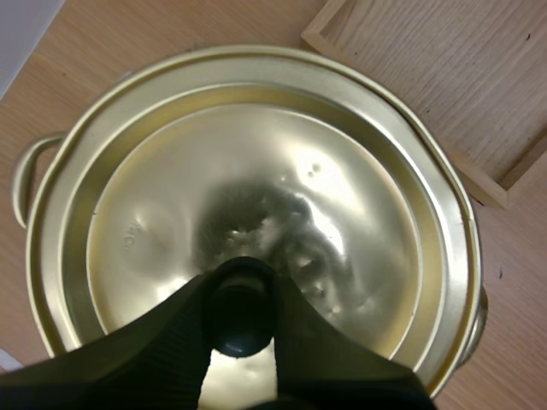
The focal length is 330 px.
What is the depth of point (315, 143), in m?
0.13
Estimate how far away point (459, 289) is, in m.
0.13
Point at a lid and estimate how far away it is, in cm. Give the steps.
Location: (270, 154)
Edges: (41, 187), (476, 233)
Apparent span = √((476 − 41)² + (233 − 187)²) = 437 px
Physical span ≈ 16.6 cm
Depth = focal length × physical span ÷ apparent span = 330 × 16.6 ÷ 437 = 12.5 cm
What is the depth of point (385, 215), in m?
0.13
